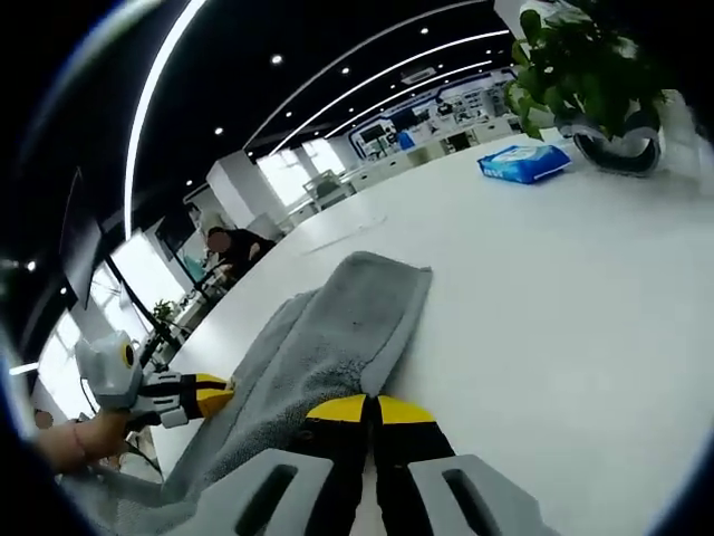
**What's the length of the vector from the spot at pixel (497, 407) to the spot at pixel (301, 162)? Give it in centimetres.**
627.3 cm

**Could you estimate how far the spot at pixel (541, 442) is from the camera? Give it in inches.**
2.7 in

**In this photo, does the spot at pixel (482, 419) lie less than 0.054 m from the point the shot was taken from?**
no

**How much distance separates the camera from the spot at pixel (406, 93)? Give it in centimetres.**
452.1 cm

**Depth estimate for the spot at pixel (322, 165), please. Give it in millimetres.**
5613 mm

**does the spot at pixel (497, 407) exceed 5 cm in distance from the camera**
yes

